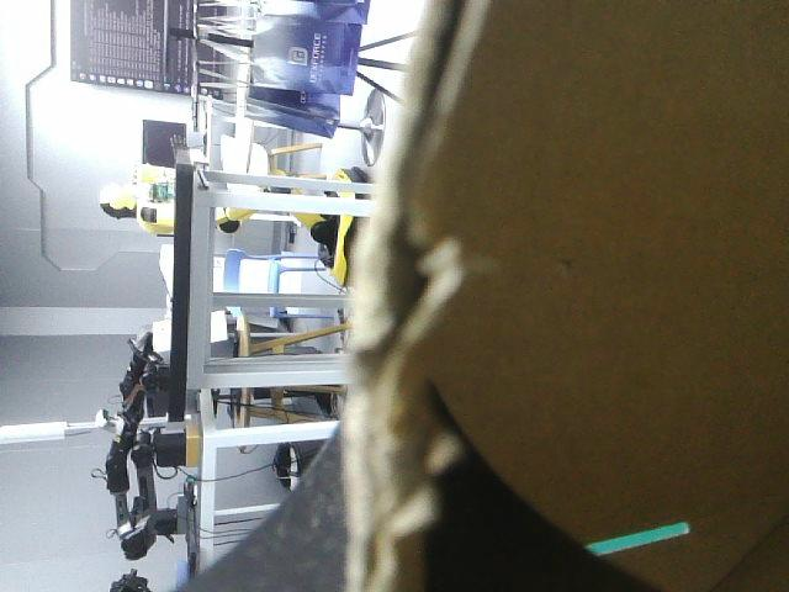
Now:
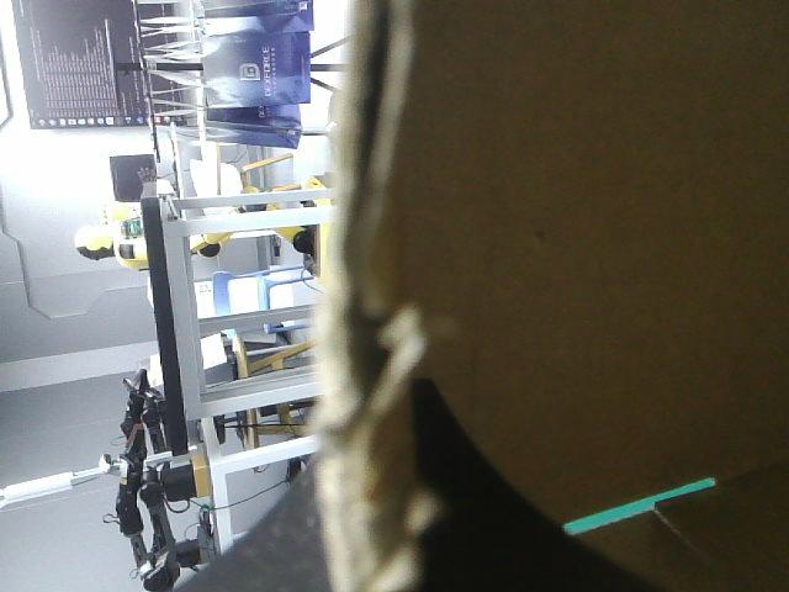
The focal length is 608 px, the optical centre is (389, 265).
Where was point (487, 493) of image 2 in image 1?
on the gripper
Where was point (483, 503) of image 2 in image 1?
on the gripper
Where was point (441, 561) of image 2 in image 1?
on the gripper
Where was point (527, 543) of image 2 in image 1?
on the gripper
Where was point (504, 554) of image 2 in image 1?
on the gripper
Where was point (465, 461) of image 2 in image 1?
on the gripper
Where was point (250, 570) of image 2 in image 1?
on the gripper
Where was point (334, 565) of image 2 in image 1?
on the gripper
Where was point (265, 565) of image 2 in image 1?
on the gripper
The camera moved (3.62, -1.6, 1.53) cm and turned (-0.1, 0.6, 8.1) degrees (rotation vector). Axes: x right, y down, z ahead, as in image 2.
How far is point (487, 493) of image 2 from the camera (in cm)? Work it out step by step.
In image 1: it moves with the camera, so can't triangulate
Estimated depth ≈ 7.7 cm
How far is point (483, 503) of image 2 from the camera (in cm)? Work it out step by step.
In image 1: it moves with the camera, so can't triangulate
Estimated depth ≈ 7.5 cm
